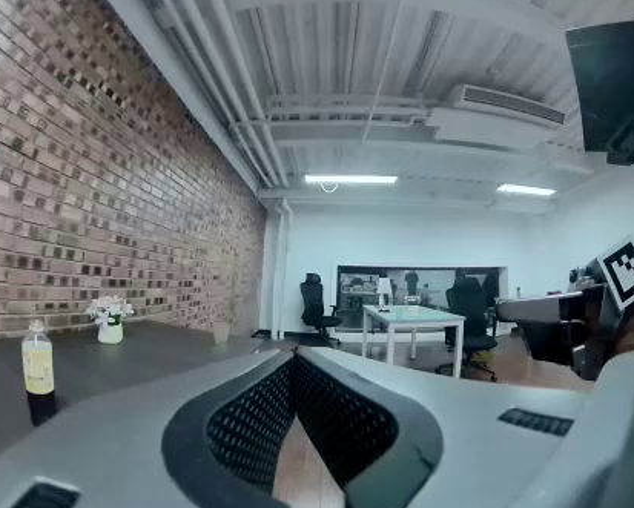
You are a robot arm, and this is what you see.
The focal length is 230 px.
Tell me the distance from the viewpoint to pixel <189, 148>. In feet, please.
=> 5.3
Tell me the distance from the viewpoint to pixel <289, 329>. In feet, please.
=> 13.3
Tell me the distance from the viewpoint to pixel <327, 203>. In feet, please.
=> 12.8
Tell me the distance from the viewpoint to pixel <401, 52>. In feet, please.
=> 5.0
Tell me the distance from the viewpoint to pixel <112, 184>. In feet, please.
=> 3.1
